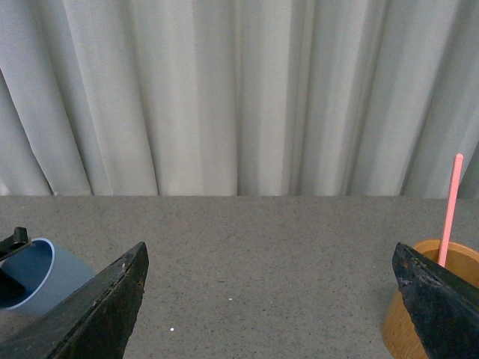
How far am I from the pinkish-red chopstick, measured at the fingertips?
A: 31.6cm B: 7.5cm C: 15.4cm
A: 31.6cm
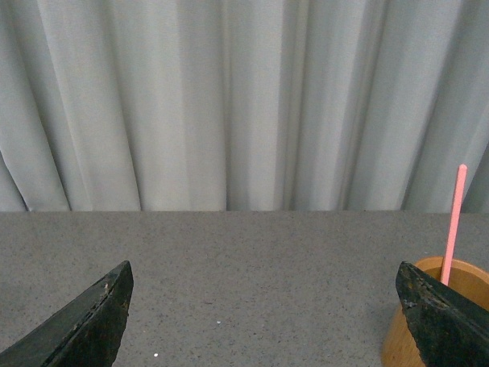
How far am I from the pinkish-red chopstick, measured at the fingertips?
A: 31.6cm B: 44.5cm C: 62.7cm
A: 31.6cm
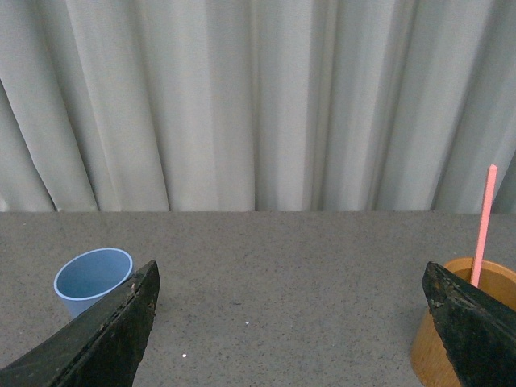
How far am I from the pinkish-red chopstick, measured at the fingertips?
A: 22.4cm B: 31.4cm
B: 31.4cm
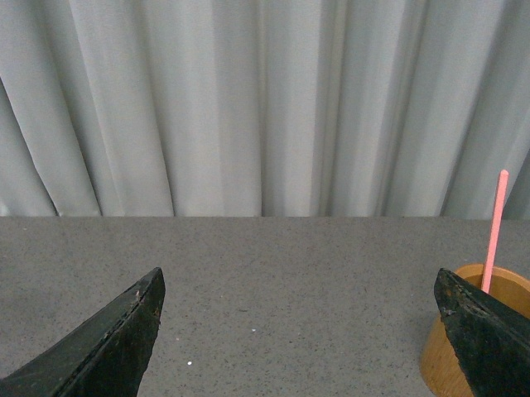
How far am I from the pinkish-red chopstick, measured at the fingertips?
A: 61.1cm B: 8.6cm C: 16.5cm D: 31.8cm
D: 31.8cm
